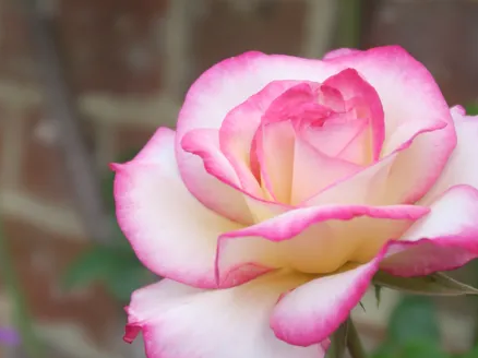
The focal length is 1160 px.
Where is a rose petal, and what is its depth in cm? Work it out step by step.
Pixel: (310, 240)
Opposite edges: (216, 260), (428, 210)
Span in pixels = √((428 - 216)² + (260 - 210)²) = 218 px
Real span ≈ 4.8 cm
Distance = focal length · real span / span in pixels = 1160 · 4.8 / 218 = 25.5 cm
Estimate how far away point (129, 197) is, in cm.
26.8
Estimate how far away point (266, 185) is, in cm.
26.0
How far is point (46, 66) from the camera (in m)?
0.607
